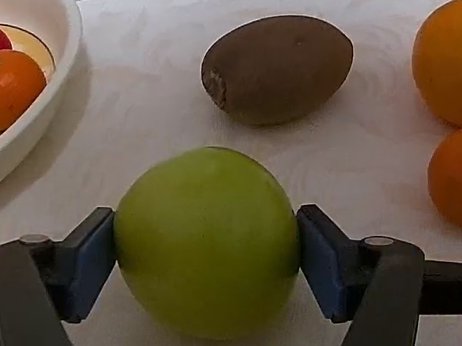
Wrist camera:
### Measuring x from the photo's centre, increasing to the right, is the white bowl @ (29,2)'s horizontal error negative or positive?
negative

### If a marble started at the white bowl @ (29,2) and rolled straight toward the left edge of the photo, would it cross the photo's centre line?
no

